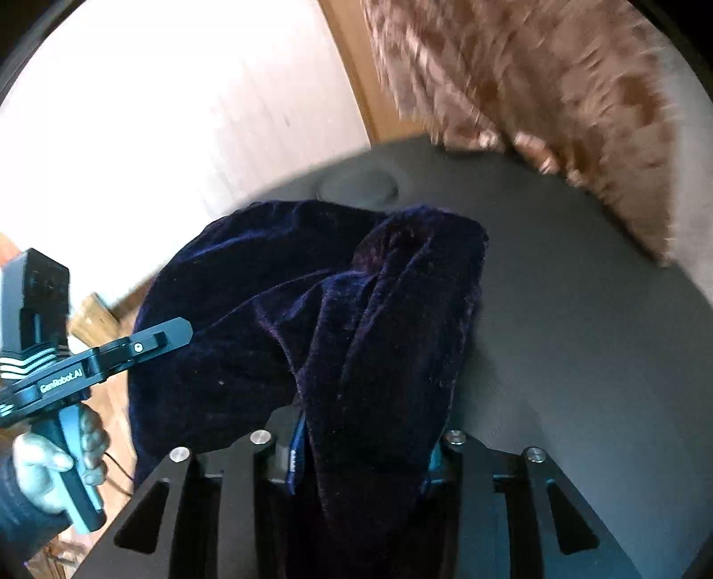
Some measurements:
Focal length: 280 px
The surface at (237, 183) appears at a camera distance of 1.019 meters.
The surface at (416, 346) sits 0.098 meters from the camera.
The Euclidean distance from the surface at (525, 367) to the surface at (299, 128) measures 1.104 meters.
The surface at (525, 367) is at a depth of 0.149 meters.
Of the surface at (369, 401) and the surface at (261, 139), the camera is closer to the surface at (369, 401).
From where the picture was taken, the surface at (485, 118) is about 0.250 meters away.
